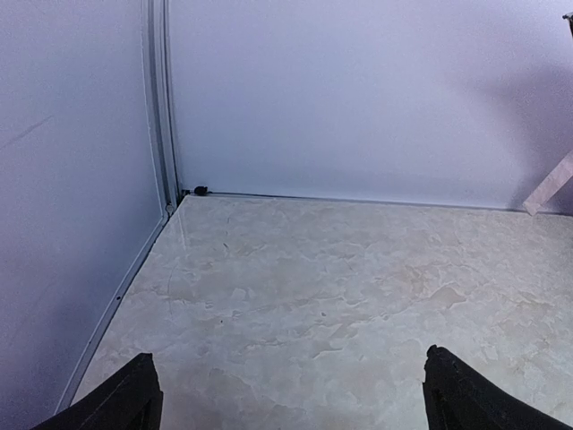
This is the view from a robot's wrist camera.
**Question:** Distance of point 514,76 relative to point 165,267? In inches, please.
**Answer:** 22.1

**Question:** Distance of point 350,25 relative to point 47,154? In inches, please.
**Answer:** 15.0

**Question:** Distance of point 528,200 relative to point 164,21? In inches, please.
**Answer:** 25.3

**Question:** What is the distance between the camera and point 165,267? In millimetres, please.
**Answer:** 328

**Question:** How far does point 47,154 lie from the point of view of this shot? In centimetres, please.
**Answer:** 21.5

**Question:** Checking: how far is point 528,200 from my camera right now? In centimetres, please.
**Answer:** 44.1

